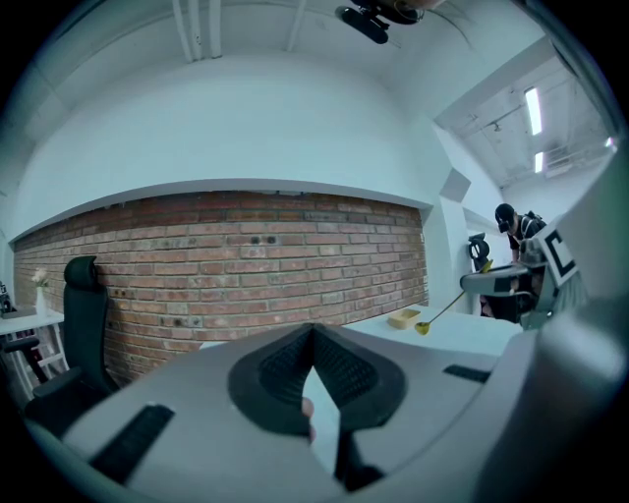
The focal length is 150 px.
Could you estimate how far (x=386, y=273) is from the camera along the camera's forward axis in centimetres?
81.1

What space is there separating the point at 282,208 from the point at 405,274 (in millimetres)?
835

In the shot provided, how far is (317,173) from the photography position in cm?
60.6

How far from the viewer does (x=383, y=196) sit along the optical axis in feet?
2.504

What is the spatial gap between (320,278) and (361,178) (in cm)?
53.2

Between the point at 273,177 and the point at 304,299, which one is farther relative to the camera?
the point at 304,299

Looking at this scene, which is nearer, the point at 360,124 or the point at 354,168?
the point at 354,168

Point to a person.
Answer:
(513, 230)

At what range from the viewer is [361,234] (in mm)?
790

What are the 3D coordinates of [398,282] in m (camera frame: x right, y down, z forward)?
(0.528, 0.195, 0.832)

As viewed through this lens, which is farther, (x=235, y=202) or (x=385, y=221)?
(x=385, y=221)

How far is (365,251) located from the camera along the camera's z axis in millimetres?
784

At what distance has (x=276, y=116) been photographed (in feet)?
1.917

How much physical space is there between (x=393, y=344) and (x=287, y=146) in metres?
0.746

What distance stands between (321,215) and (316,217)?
29 millimetres

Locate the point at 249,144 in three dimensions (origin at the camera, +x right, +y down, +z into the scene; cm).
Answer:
(-27.5, -45.9, 53.2)

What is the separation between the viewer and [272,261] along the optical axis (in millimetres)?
640

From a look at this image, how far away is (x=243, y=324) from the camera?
568mm

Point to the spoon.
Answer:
[423,328]
